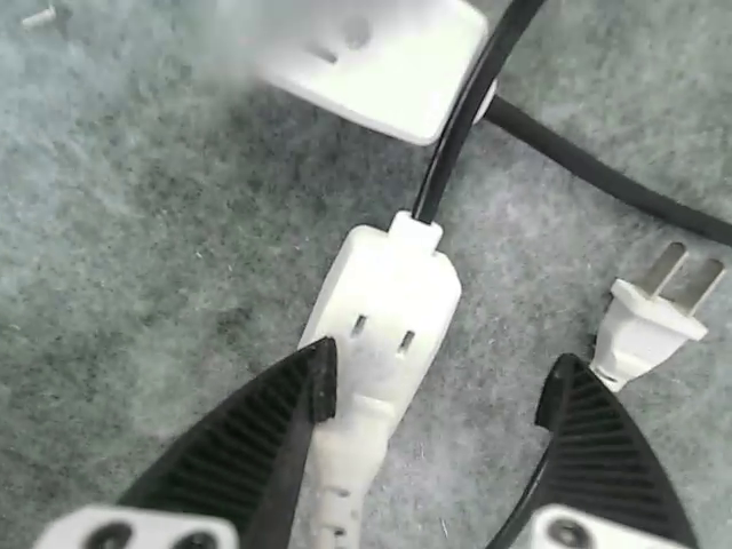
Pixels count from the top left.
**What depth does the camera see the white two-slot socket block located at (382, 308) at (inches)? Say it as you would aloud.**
five inches

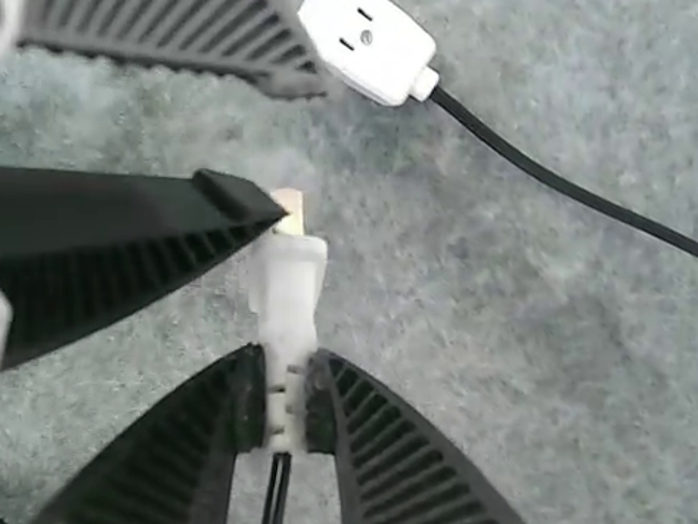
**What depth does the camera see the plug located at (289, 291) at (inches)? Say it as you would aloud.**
six inches

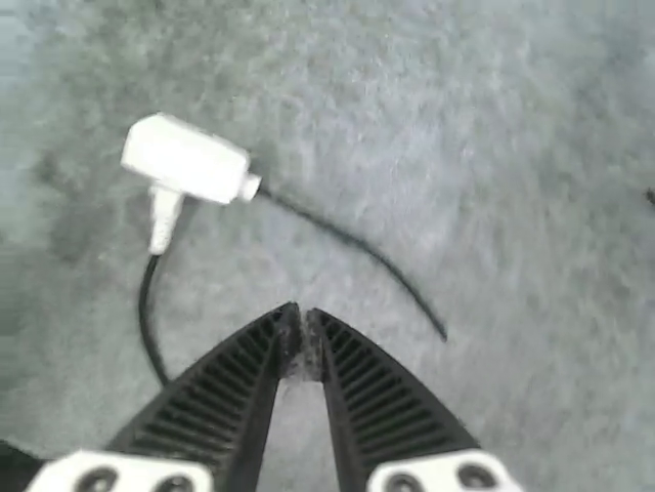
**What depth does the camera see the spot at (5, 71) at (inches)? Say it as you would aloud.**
eight inches

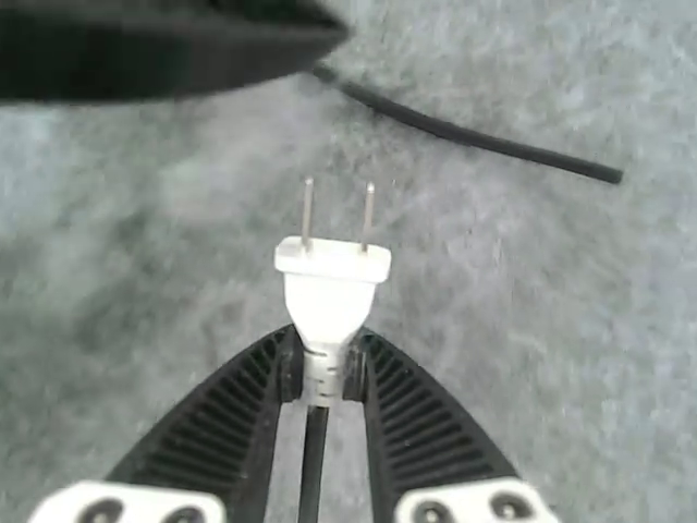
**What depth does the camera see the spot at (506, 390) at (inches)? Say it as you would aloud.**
eight inches

